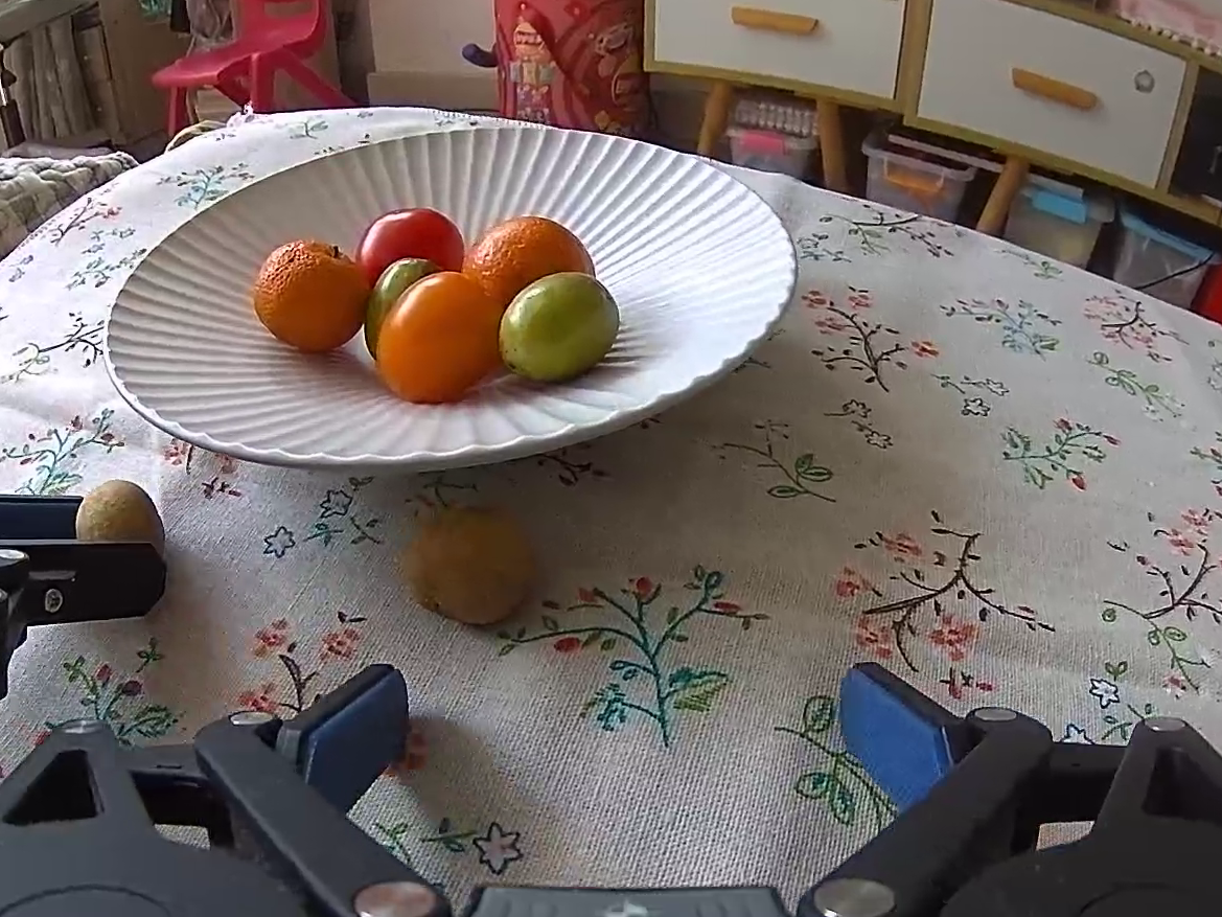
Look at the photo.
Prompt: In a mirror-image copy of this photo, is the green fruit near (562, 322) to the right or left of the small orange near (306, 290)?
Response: Left

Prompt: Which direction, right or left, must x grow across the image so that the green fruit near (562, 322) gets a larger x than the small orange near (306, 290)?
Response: Right

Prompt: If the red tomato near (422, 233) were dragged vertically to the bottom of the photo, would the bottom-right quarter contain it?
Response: No

